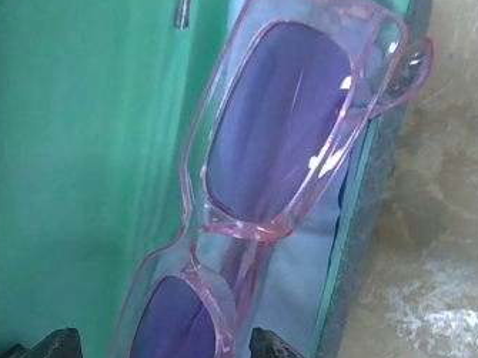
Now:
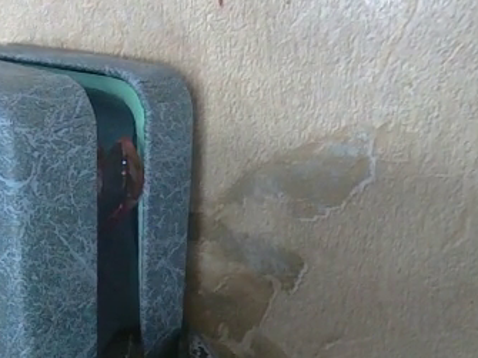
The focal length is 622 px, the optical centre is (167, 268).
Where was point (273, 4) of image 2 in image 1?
out of view
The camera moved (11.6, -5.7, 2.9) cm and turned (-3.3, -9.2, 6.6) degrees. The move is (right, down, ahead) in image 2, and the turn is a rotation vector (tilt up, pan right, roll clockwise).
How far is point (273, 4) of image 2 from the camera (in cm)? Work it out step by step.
Match in image 1: out of view, so can't triangulate
Depth ~ 11.0 cm
